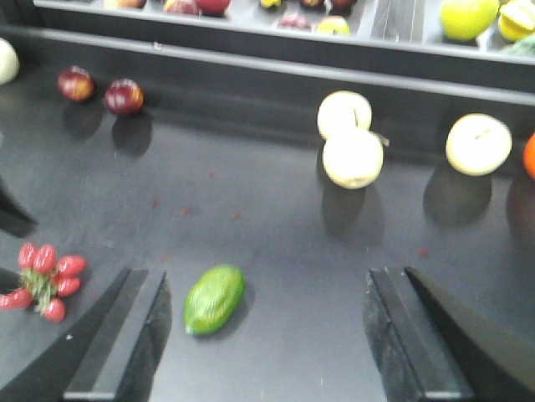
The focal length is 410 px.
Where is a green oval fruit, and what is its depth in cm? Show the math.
Location: (212, 299)
Edges: (189, 333), (234, 267)
Size in the image = sqrt((234 - 189)^2 + (333 - 267)^2) = 80 px
Actual size ≈ 8.3 cm
Depth = focal length * actual size / size in the image = 410 * 8.3 / 80 = 42.5 cm
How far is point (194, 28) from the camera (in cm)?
83.2
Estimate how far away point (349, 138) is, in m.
0.578
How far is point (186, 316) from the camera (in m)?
0.440
